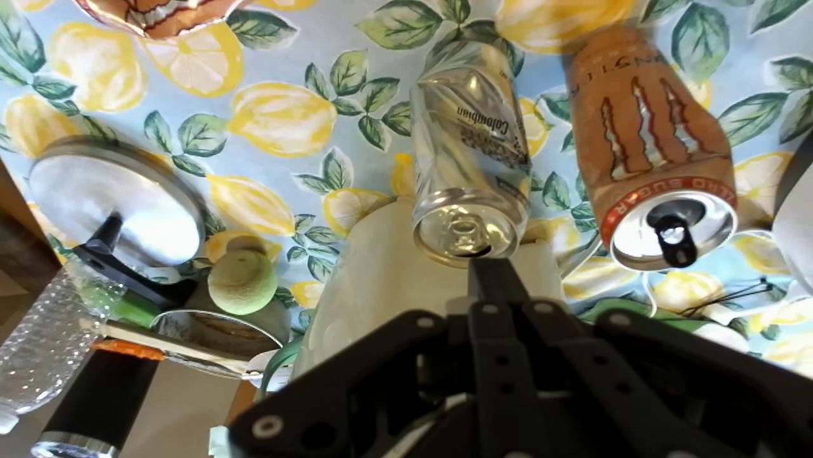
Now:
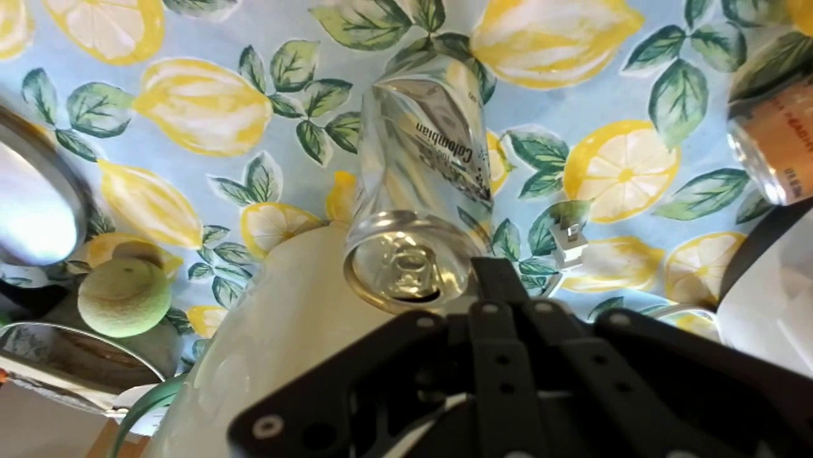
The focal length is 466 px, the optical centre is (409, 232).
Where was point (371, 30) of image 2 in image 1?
[408, 31]
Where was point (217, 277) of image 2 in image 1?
[310, 257]
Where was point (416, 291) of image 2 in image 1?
[472, 248]
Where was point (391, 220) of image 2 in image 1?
[445, 197]
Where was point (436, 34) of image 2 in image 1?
[465, 24]
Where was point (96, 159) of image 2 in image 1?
[205, 174]
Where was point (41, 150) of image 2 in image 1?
[164, 174]
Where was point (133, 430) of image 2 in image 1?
[271, 382]
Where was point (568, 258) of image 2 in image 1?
hidden
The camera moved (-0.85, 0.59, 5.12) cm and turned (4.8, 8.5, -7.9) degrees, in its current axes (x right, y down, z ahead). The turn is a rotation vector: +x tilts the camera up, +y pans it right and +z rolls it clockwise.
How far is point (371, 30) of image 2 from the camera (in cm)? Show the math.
Match in image 1: (408, 31)
Lens distortion: small
With the camera's turn undone = (408, 31) rotated by (-4.8, -8.5, 7.9) degrees = (364, 72)
Disparity in y = 72 - 30 = 42 px
Pixels from centre = 72 - 232 = -160 px
Depth = (focal length * move down - pixels from centre * move ahead) / disparity = (466 * 0.59 - (-160) * 5.12) / 42 = (274.94 - (-819.2)) / 42 = 1094.14 / 42 = 26.1 cm
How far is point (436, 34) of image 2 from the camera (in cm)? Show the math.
Match in image 1: (465, 24)
Lens distortion: small
With the camera's turn undone = (465, 24) rotated by (-4.8, -8.5, 7.9) degrees = (419, 76)
Disparity in y = 76 - 34 = 42 px
Pixels from centre = 76 - 232 = -156 px
Depth = (focal length * move down - pixels from centre * move ahead) / disparity = (466 * 0.59 - (-156) * 5.12) / 42 = (274.94 - (-798.72)) / 42 = 1073.66 / 42 = 25.6 cm
